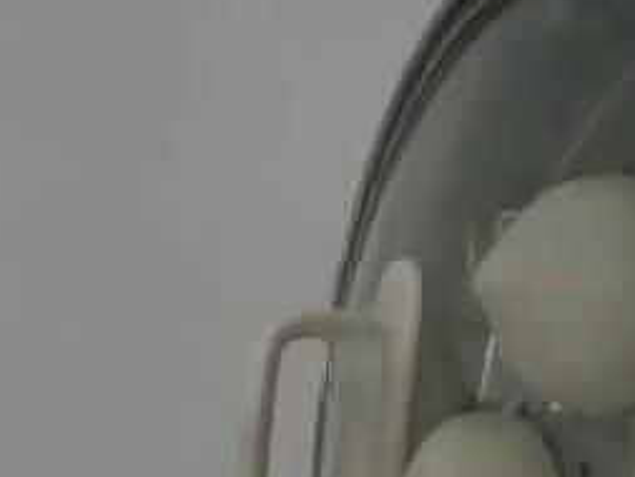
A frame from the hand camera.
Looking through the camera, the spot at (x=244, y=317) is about 52.6 centimetres away.
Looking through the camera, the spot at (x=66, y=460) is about 48.7 centimetres away.
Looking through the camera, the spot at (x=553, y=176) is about 32.8 centimetres away.
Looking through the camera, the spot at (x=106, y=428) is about 49.5 centimetres away.
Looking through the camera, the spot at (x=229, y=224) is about 53.2 centimetres away.
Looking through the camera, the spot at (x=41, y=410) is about 48.9 centimetres away.
